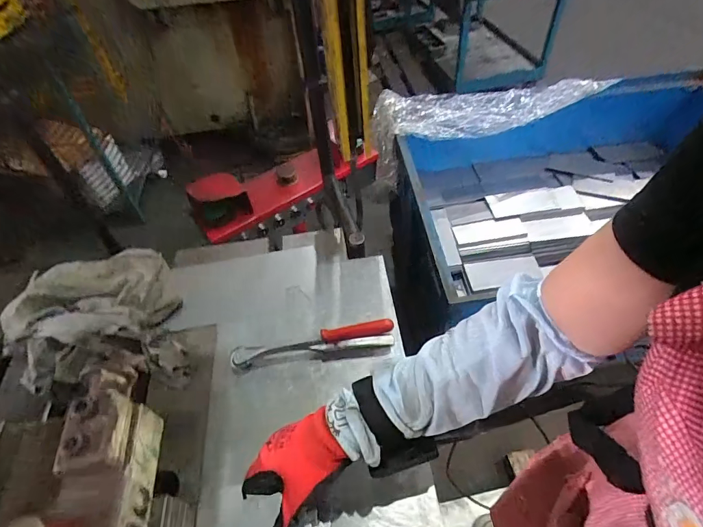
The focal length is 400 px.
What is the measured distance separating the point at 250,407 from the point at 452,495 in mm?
905

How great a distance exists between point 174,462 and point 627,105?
6.637 feet

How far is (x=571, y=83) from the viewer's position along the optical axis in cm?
157.9

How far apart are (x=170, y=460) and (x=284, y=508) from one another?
18.9 cm

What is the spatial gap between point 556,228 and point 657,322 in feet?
5.038

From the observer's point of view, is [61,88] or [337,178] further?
[61,88]

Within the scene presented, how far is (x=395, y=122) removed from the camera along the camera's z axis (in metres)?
1.459

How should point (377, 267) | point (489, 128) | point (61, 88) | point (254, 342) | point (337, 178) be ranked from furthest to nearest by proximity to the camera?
point (61, 88), point (489, 128), point (337, 178), point (377, 267), point (254, 342)

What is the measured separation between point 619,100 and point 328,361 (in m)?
1.789

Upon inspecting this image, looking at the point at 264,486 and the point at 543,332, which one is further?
the point at 264,486

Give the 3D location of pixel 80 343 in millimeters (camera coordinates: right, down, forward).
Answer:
(-363, 108, 552)

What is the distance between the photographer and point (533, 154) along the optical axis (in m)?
1.713

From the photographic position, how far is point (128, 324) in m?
0.537

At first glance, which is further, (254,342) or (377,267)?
(377,267)

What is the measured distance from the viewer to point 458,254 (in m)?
1.406

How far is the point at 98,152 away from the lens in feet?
6.596

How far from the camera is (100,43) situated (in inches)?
71.77

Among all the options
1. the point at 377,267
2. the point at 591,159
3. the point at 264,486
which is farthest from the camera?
the point at 591,159

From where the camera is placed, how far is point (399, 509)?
0.426 m

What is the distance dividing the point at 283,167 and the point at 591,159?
1402 mm

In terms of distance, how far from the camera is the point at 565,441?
20.46 inches

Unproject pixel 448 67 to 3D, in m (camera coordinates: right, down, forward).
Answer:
(0.625, -1.262, 2.532)

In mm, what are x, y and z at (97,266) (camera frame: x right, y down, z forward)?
(-387, 5, 627)
